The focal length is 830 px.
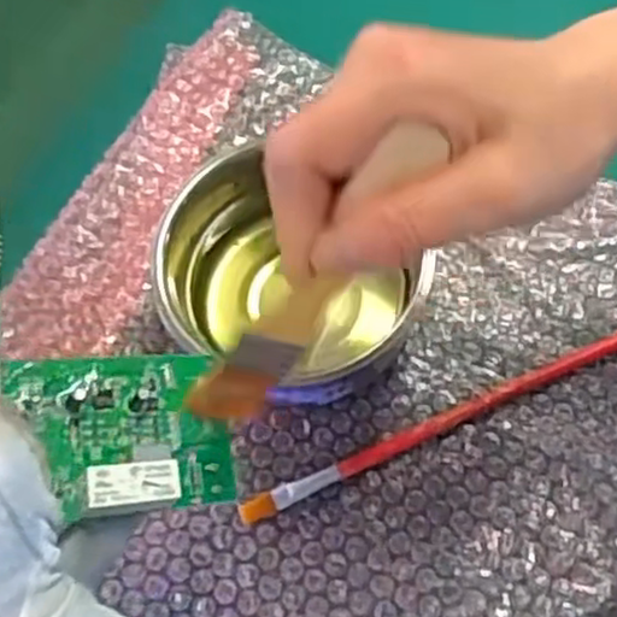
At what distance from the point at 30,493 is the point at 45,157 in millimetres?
306

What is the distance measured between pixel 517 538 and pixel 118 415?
19.2 centimetres

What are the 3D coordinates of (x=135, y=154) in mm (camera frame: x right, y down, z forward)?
(-91, -82, 453)

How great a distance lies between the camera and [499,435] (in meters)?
0.398

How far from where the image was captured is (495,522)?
383mm

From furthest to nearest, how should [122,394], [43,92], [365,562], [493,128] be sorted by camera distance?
1. [43,92]
2. [365,562]
3. [122,394]
4. [493,128]

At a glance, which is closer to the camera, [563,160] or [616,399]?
[563,160]

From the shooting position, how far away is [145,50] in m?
0.513

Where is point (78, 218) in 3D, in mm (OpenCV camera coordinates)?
(-117, -47, 445)

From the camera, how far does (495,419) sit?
401 mm

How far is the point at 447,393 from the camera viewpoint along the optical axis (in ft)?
1.344

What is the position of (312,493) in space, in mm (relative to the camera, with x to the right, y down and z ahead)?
(3, 85, 394)

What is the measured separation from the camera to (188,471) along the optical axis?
301mm

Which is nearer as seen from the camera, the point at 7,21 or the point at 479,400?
the point at 479,400

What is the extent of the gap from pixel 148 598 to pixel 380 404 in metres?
0.134

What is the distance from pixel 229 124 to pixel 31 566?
0.298 metres

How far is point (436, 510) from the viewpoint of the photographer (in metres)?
0.389

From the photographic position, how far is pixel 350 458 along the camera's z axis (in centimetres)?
40.3

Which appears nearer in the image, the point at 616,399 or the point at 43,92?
the point at 616,399

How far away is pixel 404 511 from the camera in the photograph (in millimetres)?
391

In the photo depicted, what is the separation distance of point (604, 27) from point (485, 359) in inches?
7.80

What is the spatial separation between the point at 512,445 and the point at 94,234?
237 millimetres

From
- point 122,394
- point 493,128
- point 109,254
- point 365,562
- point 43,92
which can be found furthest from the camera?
point 43,92
